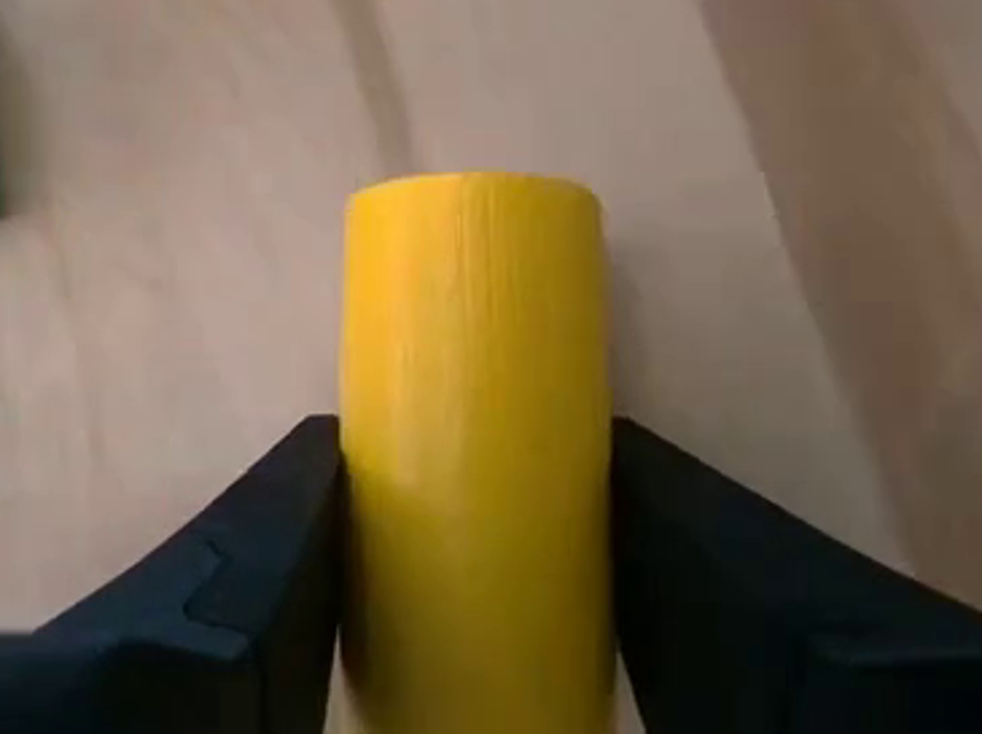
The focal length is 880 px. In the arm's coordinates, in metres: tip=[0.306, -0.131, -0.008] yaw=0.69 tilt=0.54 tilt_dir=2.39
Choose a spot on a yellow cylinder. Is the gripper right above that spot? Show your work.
Yellow cylinder: pixel (474, 326)
Going straight down, the gripper lands at: (464, 472)
Gap right in the picture ≈ 0.001 m
Gap up in the picture ≈ 0.014 m
Picture right, in the arm's axes = (cos(yaw), sin(yaw)) = (cos(0.69), sin(0.69)) = (0.771, 0.637)
Picture up, in the arm's axes = (-sin(yaw), cos(yaw)) = (-0.637, 0.771)
Move = gap right · picture right + gap up · picture up = 0.001 · (0.771, 0.637) + 0.014 · (-0.637, 0.771) = (-0.008, 0.011) m
Goal = tip + move = (0.306, -0.131) + (-0.008, 0.011) = (0.298, -0.120) m
Distance to move = √((-0.008)² + 0.011²) = 0.014 m
Lined up (within 0.02 m)? 0.014 < 0.02, so yes
